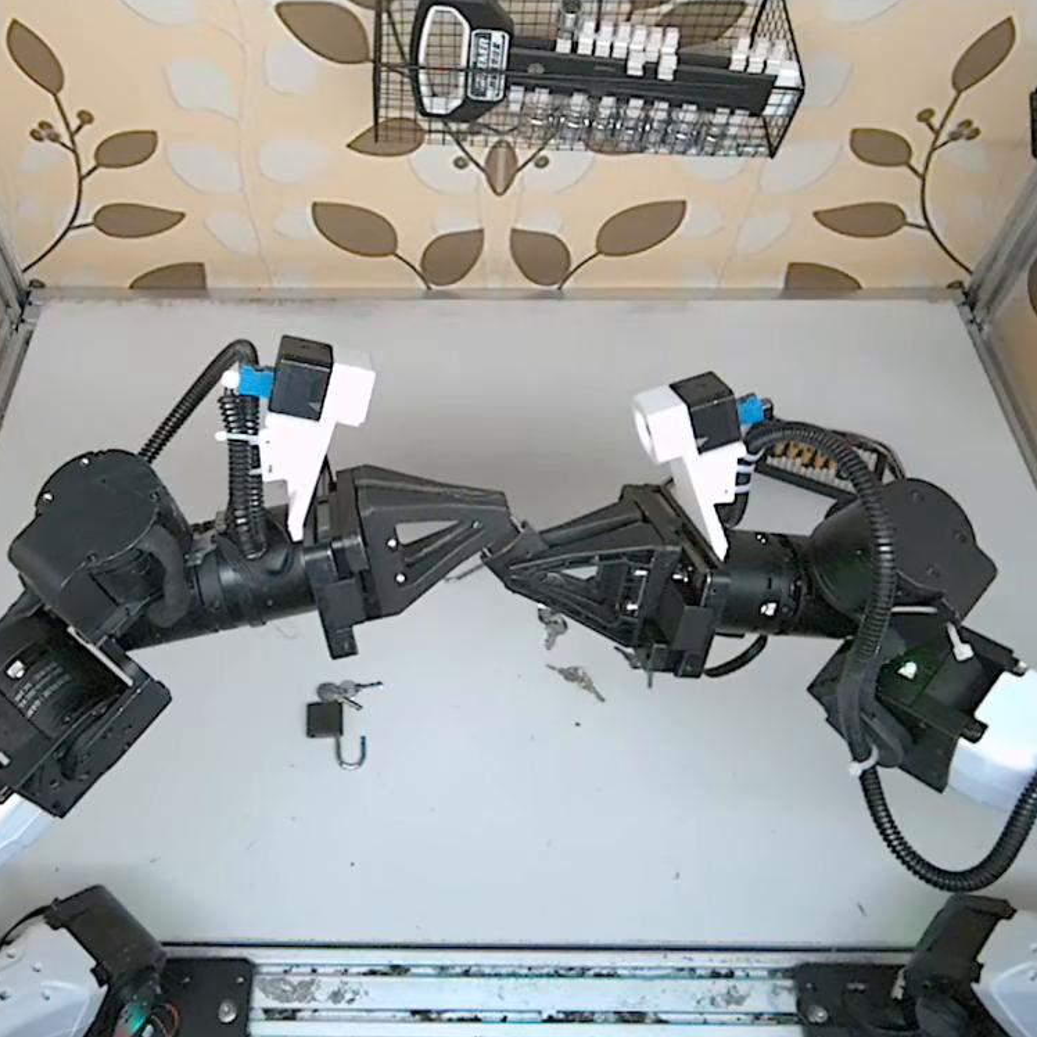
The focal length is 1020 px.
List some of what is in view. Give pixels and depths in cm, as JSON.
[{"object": "back wire basket", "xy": [555, 31], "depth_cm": 82.9}, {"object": "black socket holder rail", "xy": [467, 63], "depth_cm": 86.0}, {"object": "black padlock open shackle", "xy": [322, 718], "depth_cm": 89.7}]
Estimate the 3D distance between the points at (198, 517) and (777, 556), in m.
0.304
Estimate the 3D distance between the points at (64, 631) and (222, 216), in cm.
75.6
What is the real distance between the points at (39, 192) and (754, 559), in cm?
92.9
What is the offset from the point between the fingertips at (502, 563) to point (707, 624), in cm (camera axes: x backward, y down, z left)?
2.8, 2.6, -10.0
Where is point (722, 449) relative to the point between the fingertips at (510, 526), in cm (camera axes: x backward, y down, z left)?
1.9, -4.1, -10.6
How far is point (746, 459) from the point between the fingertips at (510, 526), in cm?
12.8
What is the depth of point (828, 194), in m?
1.143
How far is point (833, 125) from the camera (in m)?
1.077
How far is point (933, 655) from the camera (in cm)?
54.3
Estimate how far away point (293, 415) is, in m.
0.477
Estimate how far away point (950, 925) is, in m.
0.680
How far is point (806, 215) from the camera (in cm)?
117.8
